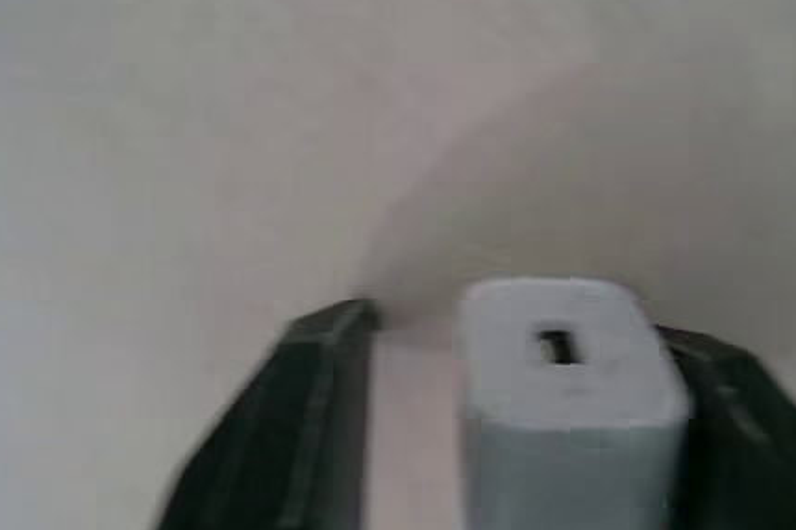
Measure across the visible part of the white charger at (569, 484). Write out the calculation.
Real size ≈ 2.3 cm
Edge pixels: (460, 483), (673, 485)
Size in pixels = √((673 - 460)² + (485 - 483)²) = 213 px
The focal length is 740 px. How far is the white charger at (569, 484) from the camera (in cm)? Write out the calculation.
Depth = focal length × real size / size in pixels = 740 × 2.3 / 213 = 8.0 cm
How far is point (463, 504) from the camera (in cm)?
8.3
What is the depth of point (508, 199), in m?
0.103
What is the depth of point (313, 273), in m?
0.107
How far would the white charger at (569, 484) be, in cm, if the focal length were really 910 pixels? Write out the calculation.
Depth = focal length × real size / size in pixels = 910 × 2.3 / 213 = 9.8 cm
